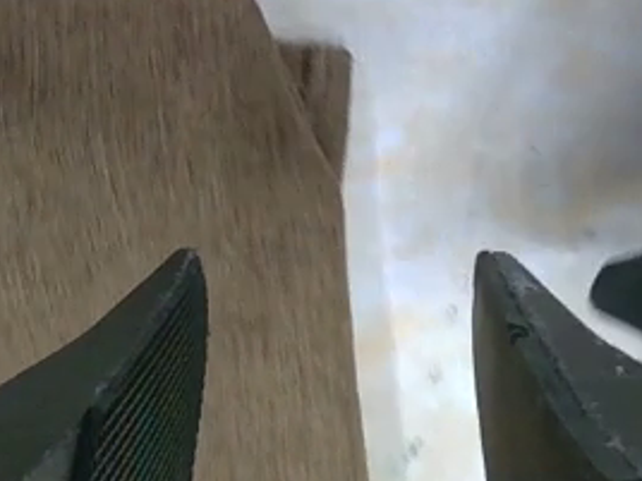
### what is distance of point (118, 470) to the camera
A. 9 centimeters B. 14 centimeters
A

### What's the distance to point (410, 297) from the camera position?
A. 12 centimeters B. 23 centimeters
B

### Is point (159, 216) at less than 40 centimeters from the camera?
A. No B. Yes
B

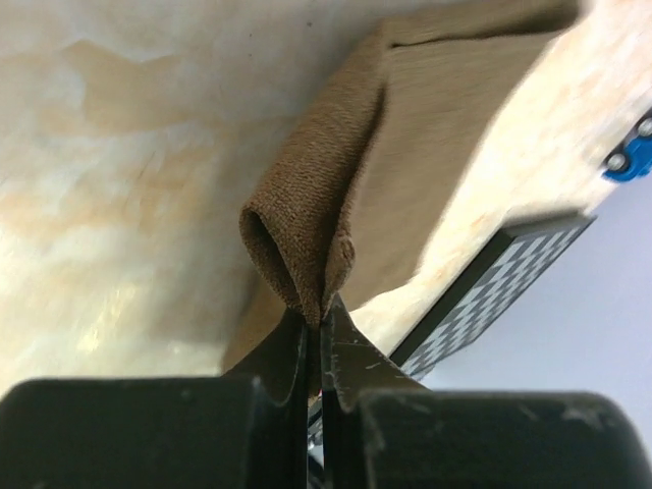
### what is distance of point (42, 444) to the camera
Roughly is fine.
3 centimeters.

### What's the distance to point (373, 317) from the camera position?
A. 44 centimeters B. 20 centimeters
A

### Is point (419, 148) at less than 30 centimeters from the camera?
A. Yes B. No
A

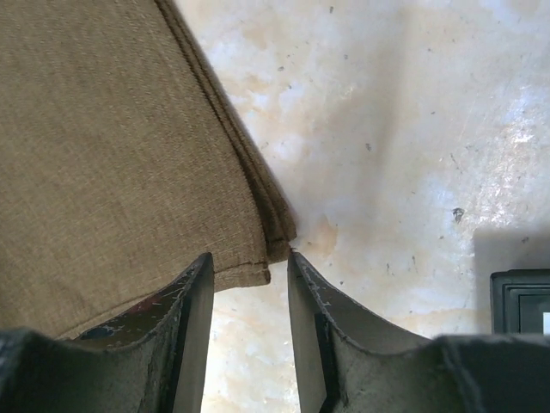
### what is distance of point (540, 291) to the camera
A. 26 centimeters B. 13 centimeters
B

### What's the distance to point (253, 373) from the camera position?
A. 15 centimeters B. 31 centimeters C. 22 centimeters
C

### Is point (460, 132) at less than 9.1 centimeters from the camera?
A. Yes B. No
B

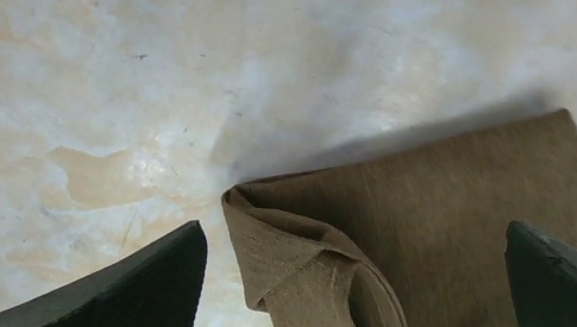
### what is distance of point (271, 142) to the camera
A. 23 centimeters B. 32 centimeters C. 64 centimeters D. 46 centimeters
A

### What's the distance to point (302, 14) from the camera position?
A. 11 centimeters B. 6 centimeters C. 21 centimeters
C

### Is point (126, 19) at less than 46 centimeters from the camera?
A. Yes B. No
A

